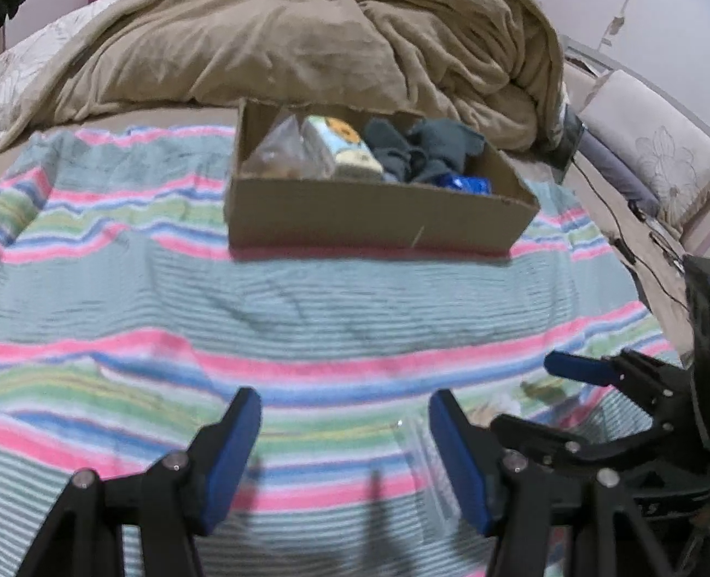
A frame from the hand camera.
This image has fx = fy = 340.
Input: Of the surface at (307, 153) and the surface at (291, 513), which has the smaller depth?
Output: It looks like the surface at (291, 513) is nearer.
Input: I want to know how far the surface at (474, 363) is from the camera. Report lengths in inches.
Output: I'd say 9.4 inches.
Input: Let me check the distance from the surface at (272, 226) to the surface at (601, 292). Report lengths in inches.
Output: Approximately 15.4 inches.
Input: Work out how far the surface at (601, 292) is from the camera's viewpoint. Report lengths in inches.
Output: 13.5 inches from the camera.
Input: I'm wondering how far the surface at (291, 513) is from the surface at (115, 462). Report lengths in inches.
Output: It comes to 3.7 inches.
